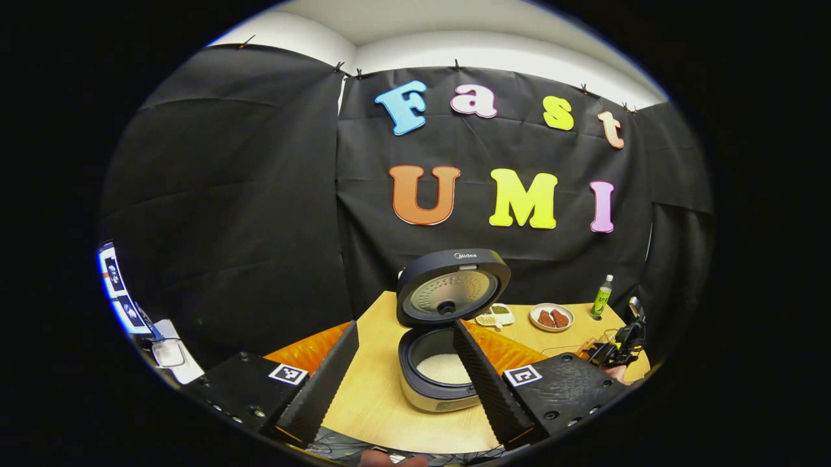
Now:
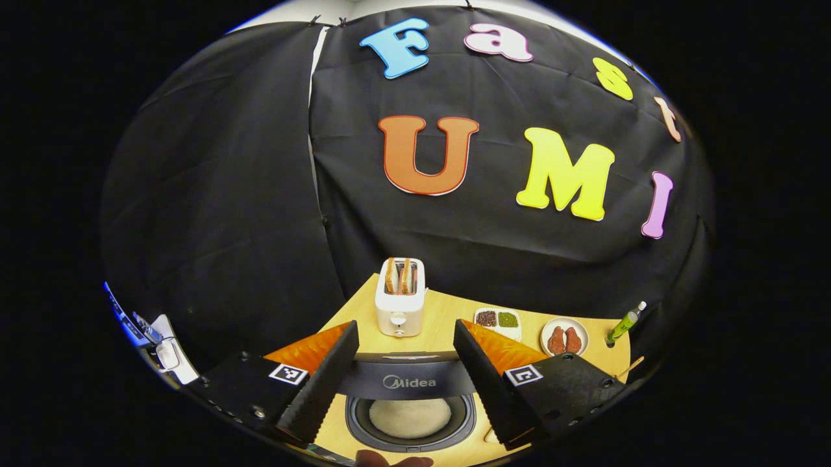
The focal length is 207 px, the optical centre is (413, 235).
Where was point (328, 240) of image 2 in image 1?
[341, 265]
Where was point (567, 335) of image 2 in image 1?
[553, 315]
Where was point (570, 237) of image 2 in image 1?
[534, 243]
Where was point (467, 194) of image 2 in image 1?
[454, 221]
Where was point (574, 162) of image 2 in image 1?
[527, 189]
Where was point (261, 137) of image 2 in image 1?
[300, 172]
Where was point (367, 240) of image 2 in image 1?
[377, 264]
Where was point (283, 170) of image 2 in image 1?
[313, 201]
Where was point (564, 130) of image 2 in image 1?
[518, 167]
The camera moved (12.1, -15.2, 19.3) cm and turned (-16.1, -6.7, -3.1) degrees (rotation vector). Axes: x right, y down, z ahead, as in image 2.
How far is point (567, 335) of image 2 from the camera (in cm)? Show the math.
In image 1: (553, 315)
Lens distortion: too large to triangulate
Depth by eye ≈ 42.8 cm
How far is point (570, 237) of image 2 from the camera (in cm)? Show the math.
In image 1: (534, 243)
Lens distortion: too large to triangulate
Depth by eye ≈ 54.7 cm
